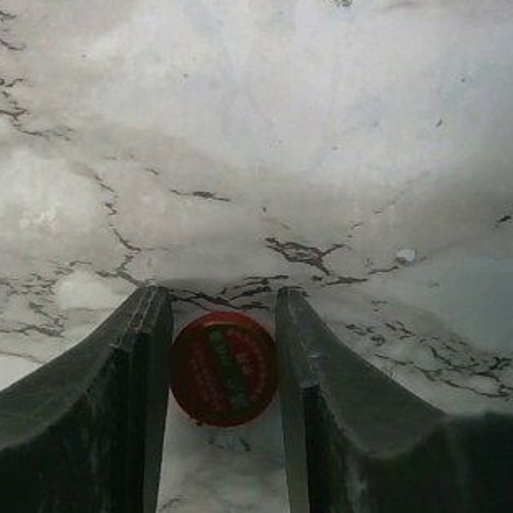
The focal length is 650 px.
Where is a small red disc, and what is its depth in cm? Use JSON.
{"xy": [225, 364], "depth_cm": 14.3}
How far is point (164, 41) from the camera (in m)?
0.15
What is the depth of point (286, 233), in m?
0.15
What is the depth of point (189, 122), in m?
0.15
